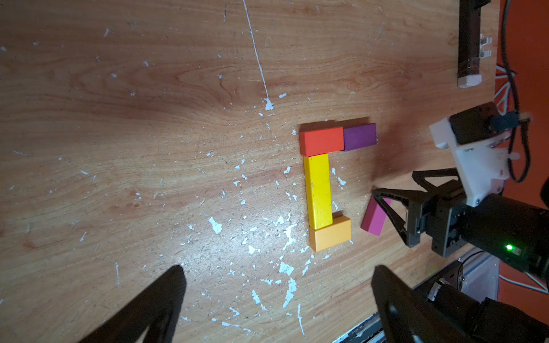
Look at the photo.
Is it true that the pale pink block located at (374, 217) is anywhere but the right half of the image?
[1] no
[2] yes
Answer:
[1] no
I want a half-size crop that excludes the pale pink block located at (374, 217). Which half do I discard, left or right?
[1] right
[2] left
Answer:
[1] right
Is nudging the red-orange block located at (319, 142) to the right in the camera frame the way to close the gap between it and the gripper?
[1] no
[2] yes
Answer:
[1] no
